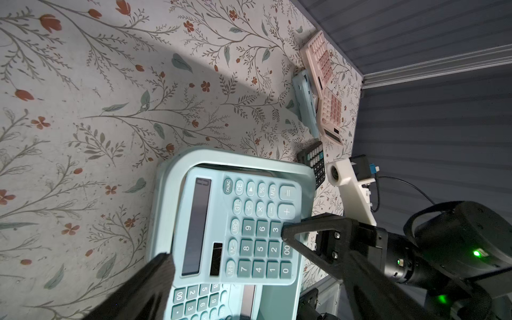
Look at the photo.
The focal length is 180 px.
With y measured upward from the image's bottom edge, which of the black calculator seen at column 310, row 157 or the blue calculator seen at column 235, row 210 comes first when sorting by y ascending? Answer: the blue calculator
Would the black calculator seen at column 310, row 157 have a bigger row number than the blue calculator seen at column 235, row 210 in an image array where row 0 is the top? Answer: no
